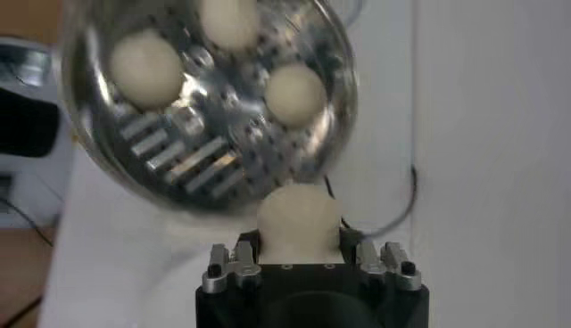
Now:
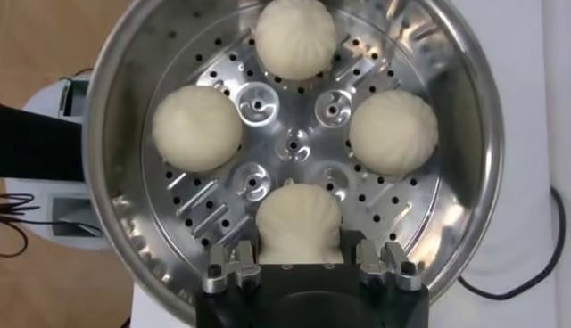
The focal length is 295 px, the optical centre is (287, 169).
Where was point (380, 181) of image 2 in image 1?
[284, 129]
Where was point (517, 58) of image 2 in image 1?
[395, 73]
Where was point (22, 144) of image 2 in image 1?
out of view
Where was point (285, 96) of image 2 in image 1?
[220, 62]
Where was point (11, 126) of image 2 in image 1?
out of view
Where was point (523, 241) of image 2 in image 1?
[391, 204]
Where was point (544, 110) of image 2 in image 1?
[410, 112]
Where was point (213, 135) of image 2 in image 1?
[163, 74]
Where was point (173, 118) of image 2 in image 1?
[132, 55]
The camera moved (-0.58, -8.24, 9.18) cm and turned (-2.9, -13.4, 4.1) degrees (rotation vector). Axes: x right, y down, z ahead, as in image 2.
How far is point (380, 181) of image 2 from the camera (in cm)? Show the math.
Match in image 1: (284, 129)
Lens distortion: small
Without the rotation = (284, 129) rotated by (2.9, 13.4, -4.1) degrees = (351, 110)
Disparity in y = 110 − 181 = -71 px
Pixels from centre = 110 − 169 = -59 px
Depth = (focal length × move down − pixels from centre × move ahead) / disparity = (295 × (-8.24) − (-59) × 9.18) / (-71) = (-2430.8 − (-541.62)) / (-71) = -1889.18 / (-71) = 26.6 cm
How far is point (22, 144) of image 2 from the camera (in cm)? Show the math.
Match in image 1: out of view, so can't triangulate
Depth by eye ≈ 65.7 cm
